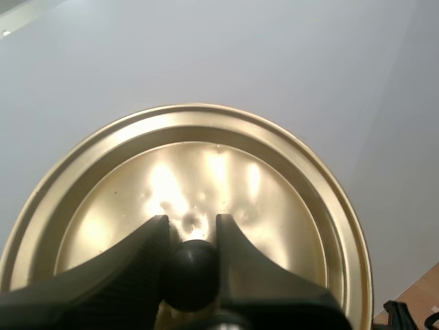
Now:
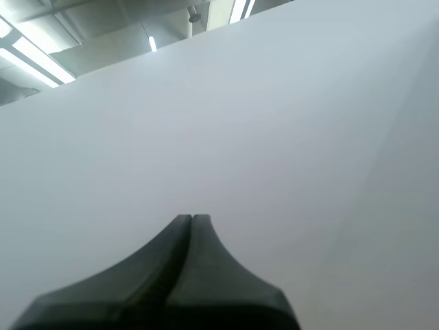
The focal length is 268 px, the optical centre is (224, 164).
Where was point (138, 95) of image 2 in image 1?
[69, 73]
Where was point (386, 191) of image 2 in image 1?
[392, 135]
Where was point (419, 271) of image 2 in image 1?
[421, 207]
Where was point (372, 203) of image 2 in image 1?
[378, 152]
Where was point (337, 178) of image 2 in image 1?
[342, 132]
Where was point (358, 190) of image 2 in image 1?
[364, 141]
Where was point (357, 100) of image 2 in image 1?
[358, 30]
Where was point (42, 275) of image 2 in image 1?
out of view
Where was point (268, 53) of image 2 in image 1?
out of view
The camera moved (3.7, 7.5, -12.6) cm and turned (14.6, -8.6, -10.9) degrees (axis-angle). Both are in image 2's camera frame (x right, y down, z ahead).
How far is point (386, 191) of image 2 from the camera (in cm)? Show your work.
Same point in image 1: (392, 135)
Lens distortion: small
With the camera's turn undone = (392, 135) rotated by (-14.6, 8.6, 10.9) degrees = (455, 245)
Shift in x = 455 − 386 = 69 px
Pixels from centre = 455 − 224 = 231 px
Depth = (focal length × move right − pixels from centre × move ahead) / shift = (268 × 3.7 − 231 × (-12.6)) / 69 = (991.6 − (-2910.6)) / 69 = 3902.2 / 69 = 56.6 cm
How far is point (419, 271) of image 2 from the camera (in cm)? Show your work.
Same point in image 1: (421, 207)
Lens distortion: small
With the camera's turn undone = (421, 207) rotated by (-14.6, 8.6, 10.9) degrees = (496, 346)
Shift in x = 496 − 419 = 77 px
Pixels from centre = 496 − 224 = 272 px
Depth = (focal length × move right − pixels from centre × move ahead) / shift = (268 × 3.7 − 272 × (-12.6)) / 77 = (991.6 − (-3427.2)) / 77 = 4418.8 / 77 = 57.4 cm
